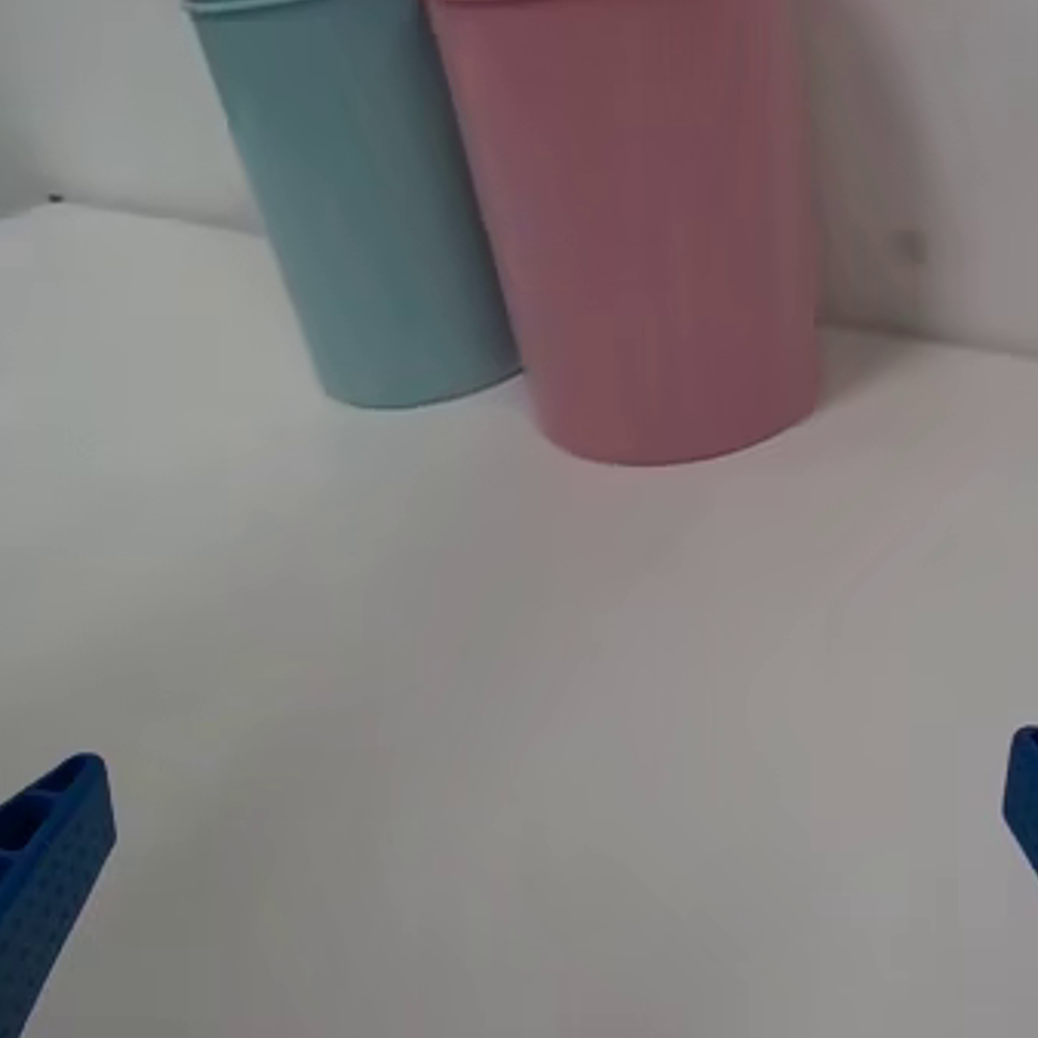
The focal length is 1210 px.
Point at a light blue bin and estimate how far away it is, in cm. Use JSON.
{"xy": [336, 102], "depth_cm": 56.9}
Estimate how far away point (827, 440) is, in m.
0.553
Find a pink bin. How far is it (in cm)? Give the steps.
Position in the image: (634, 136)
Edge pixels: (483, 211), (805, 162)
Apparent span = √((805 − 483)² + (211 − 162)²) = 326 px
Real span ≈ 14.2 cm
Distance = focal length × real span ÷ apparent span = 1210 × 14.2 ÷ 326 = 52.7 cm
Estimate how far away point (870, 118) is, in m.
0.576
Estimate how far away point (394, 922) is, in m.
0.371
